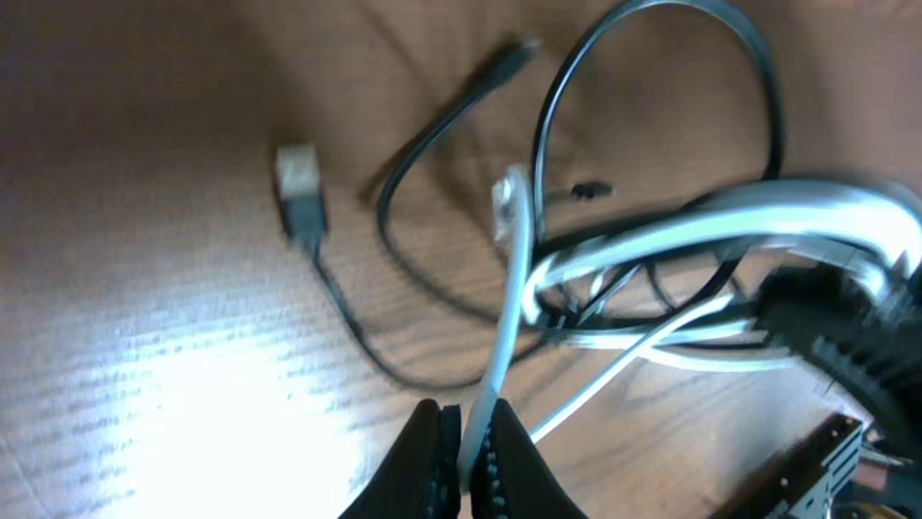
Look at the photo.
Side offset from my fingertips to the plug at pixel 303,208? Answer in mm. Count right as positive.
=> -53
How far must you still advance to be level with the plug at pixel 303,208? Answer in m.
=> 0.077
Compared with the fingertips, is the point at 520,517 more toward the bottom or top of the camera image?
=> bottom
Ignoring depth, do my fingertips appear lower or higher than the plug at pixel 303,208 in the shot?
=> lower
